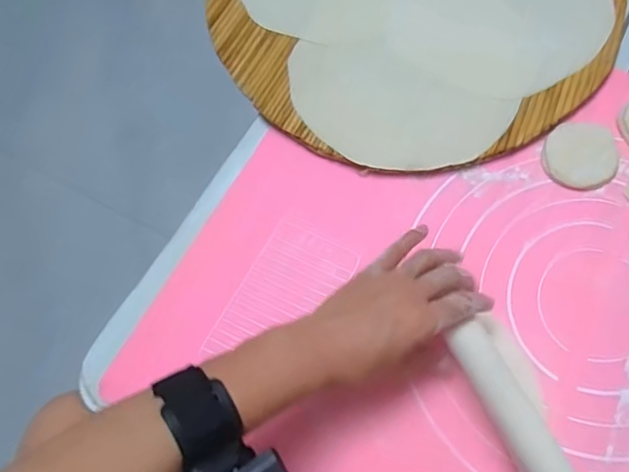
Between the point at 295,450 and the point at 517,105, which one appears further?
the point at 517,105

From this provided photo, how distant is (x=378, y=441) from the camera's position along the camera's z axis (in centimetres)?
42.5

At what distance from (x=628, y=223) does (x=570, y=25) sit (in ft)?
0.746

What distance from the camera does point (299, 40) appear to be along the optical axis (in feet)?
1.910

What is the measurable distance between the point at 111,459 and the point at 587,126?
0.475 meters

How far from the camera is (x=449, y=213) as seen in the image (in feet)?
1.611

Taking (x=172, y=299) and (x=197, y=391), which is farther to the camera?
(x=172, y=299)

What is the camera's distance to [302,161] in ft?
1.738

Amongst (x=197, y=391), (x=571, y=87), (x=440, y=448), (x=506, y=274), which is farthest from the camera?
(x=571, y=87)

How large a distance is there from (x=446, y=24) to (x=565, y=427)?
419 millimetres

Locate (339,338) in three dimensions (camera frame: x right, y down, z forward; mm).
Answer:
(18, 67, 350)

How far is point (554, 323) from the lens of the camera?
0.434 metres

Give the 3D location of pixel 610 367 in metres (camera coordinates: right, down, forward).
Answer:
(0.246, 0.110, 0.411)

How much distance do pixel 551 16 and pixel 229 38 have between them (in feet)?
1.143

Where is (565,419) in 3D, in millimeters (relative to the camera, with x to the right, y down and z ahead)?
(203, 149, 403)

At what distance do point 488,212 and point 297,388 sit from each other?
257 mm

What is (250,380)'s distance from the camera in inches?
13.15

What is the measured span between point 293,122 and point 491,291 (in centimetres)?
25.5

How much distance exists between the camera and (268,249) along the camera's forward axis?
506mm

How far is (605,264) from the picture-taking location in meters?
0.443

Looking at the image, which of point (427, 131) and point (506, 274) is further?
point (427, 131)

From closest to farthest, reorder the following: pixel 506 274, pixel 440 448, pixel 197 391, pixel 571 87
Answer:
1. pixel 197 391
2. pixel 440 448
3. pixel 506 274
4. pixel 571 87

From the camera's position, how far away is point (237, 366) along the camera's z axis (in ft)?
1.113
